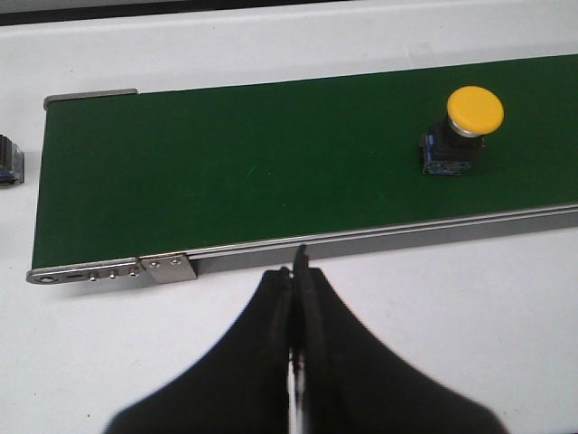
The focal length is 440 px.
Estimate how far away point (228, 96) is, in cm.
39.2
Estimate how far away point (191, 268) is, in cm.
36.0
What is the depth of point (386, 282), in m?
0.40
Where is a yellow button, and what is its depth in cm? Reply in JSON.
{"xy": [474, 108], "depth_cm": 31.4}
